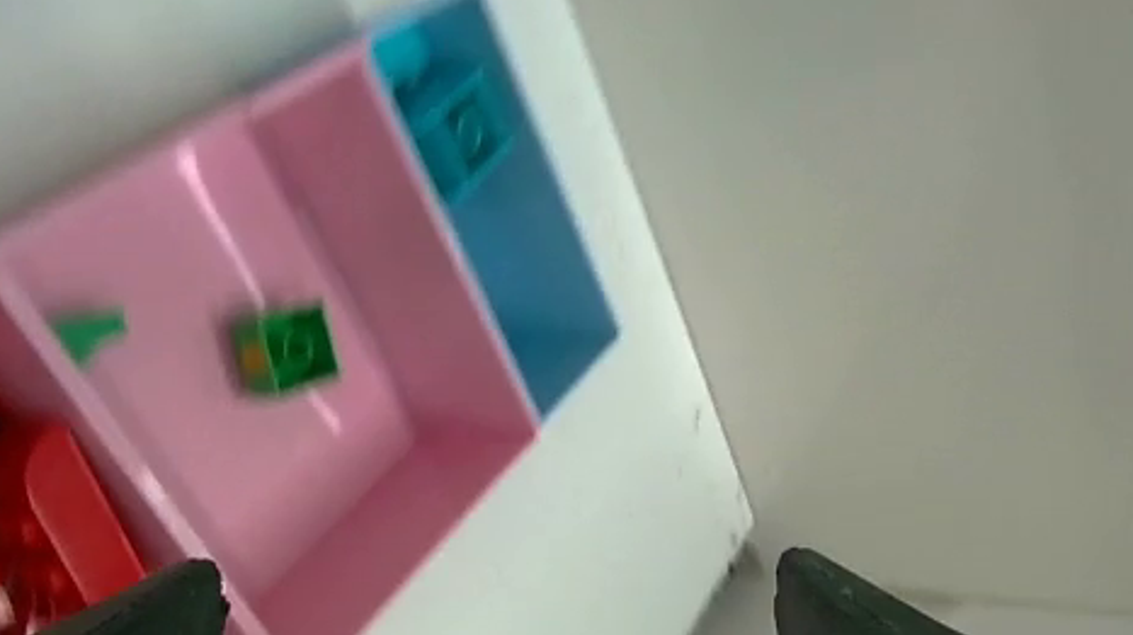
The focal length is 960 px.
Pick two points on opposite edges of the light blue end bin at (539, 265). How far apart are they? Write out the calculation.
Actual size ≈ 16.5 cm
Opposite edges: (422, 8), (571, 387)
Apparent size = √((571 - 422)² + (387 - 8)²) = 407 px
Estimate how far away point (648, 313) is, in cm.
59.3
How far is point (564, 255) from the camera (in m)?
0.431
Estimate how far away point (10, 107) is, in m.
0.306
